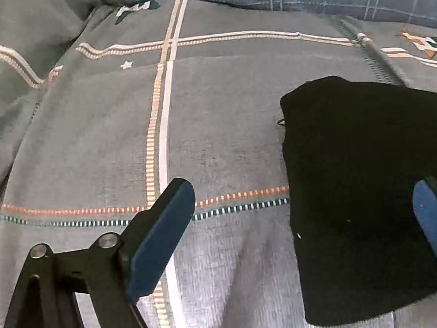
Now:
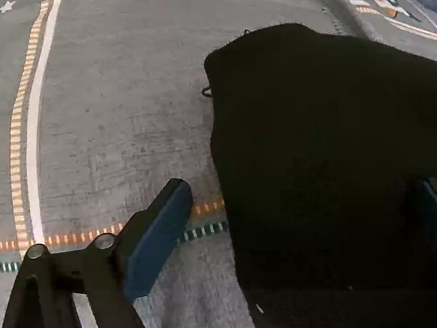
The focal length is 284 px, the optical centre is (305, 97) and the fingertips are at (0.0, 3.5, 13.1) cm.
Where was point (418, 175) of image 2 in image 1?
[423, 176]
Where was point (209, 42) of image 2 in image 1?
[282, 89]
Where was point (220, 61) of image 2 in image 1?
[289, 102]
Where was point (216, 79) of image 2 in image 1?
[287, 114]
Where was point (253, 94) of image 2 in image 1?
[308, 121]
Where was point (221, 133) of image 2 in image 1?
[289, 148]
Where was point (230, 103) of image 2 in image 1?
[295, 130]
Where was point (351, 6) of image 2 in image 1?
[386, 56]
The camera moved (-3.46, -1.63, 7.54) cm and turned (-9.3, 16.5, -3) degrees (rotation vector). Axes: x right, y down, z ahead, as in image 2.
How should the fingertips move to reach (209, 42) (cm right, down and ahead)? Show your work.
Same point in image 1: (282, 89)
Lens distortion: too large to triangulate
Depth by eye: about 16.7 cm
Right of the camera: about -5.9 cm
Down from the camera: about -3.4 cm
Offset = (right, down, depth) - fingertips = (-5.9, -3.4, 16.7) - (0.0, 3.5, 13.1) = (-5.9, -6.9, 3.6) cm
Between the fingers? no
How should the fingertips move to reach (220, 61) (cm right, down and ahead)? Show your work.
Same point in image 1: (289, 102)
Lens distortion: too large to triangulate
Depth by eye: about 13.2 cm
Right of the camera: about -4.1 cm
Down from the camera: about -1.7 cm
Offset = (right, down, depth) - fingertips = (-4.1, -1.7, 13.2) - (0.0, 3.5, 13.1) = (-4.1, -5.2, 0.1) cm
Between the fingers? no
